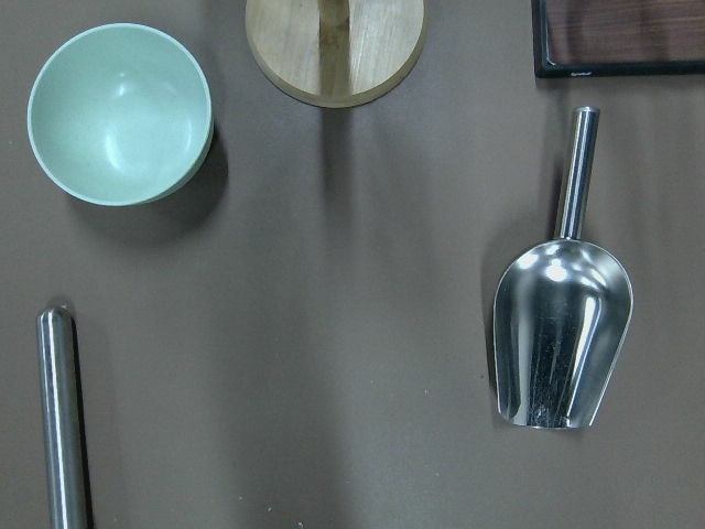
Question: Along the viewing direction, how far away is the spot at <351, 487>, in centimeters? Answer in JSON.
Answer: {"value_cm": 40}

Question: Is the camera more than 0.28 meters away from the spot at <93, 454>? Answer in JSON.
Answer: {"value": true}

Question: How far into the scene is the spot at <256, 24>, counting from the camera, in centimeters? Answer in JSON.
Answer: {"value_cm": 41}

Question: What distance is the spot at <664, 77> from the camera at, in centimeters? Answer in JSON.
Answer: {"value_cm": 41}

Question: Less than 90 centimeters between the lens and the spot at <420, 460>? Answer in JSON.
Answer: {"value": true}

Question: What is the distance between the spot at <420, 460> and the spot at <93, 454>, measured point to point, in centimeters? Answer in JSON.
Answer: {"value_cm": 26}

